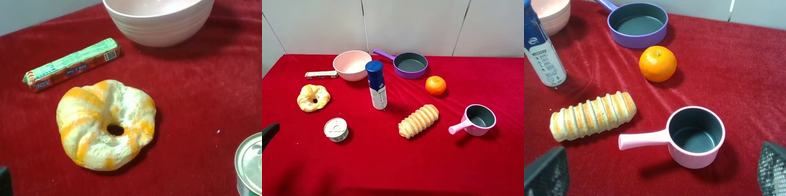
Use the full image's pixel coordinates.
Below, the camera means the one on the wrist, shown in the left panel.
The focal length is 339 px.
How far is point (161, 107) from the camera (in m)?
0.386
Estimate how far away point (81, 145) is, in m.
0.326
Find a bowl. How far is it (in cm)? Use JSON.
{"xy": [164, 24], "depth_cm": 39.9}
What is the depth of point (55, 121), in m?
0.405
